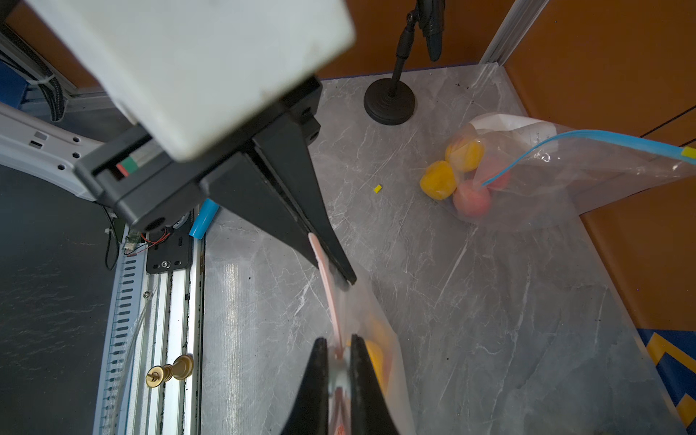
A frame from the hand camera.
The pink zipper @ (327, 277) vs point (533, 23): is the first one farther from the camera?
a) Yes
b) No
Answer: b) No
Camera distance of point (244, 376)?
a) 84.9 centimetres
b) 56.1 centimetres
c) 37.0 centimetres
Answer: c) 37.0 centimetres
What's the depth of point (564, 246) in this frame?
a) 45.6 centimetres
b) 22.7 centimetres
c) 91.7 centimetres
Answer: a) 45.6 centimetres
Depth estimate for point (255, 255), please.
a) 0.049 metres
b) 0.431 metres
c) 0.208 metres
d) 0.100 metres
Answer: b) 0.431 metres
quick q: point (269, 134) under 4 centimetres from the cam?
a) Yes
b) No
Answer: b) No
